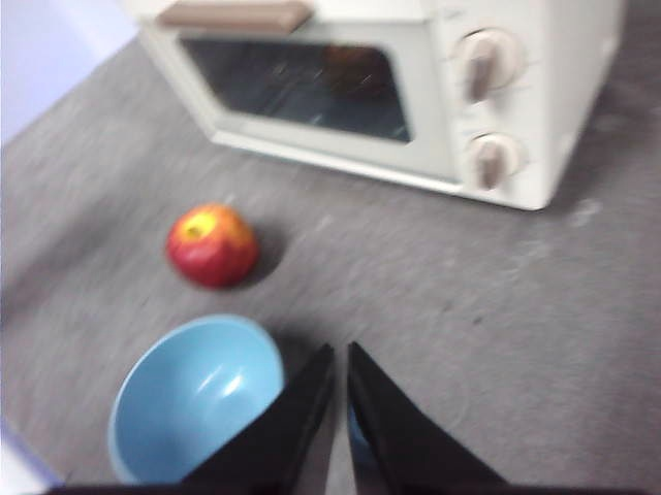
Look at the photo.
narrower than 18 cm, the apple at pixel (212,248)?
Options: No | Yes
Yes
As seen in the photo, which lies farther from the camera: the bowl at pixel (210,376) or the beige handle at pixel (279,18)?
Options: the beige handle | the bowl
the bowl
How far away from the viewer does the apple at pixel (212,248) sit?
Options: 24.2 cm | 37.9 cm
37.9 cm
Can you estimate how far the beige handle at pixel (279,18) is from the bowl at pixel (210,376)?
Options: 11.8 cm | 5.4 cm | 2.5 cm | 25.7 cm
25.7 cm
